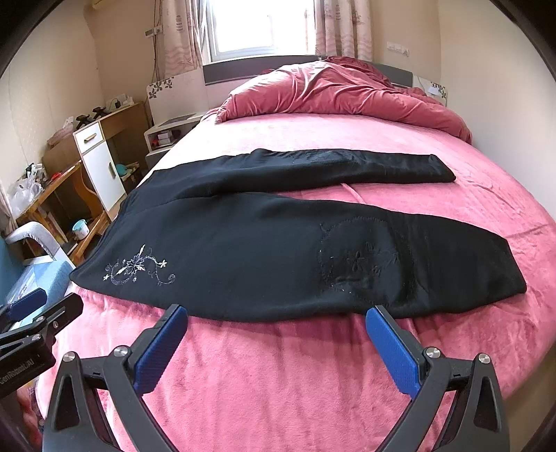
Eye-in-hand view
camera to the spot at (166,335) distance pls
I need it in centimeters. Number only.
8.4
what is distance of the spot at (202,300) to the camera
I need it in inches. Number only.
9.1
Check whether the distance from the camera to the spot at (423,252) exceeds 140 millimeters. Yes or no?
yes
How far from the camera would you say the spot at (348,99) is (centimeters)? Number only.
86.3
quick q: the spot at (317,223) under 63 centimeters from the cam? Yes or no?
yes
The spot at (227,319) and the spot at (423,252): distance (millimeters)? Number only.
269
